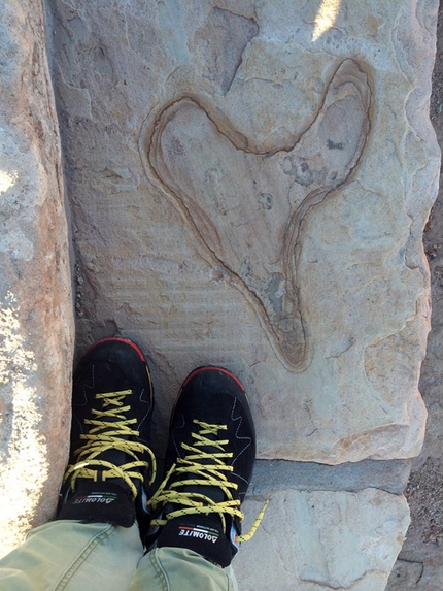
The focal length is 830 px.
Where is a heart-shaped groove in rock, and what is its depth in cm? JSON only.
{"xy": [258, 193], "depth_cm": 107.7}
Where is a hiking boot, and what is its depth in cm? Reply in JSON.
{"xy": [206, 468], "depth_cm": 108.9}
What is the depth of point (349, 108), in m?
1.061
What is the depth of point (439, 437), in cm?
134.1
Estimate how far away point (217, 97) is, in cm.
105.1
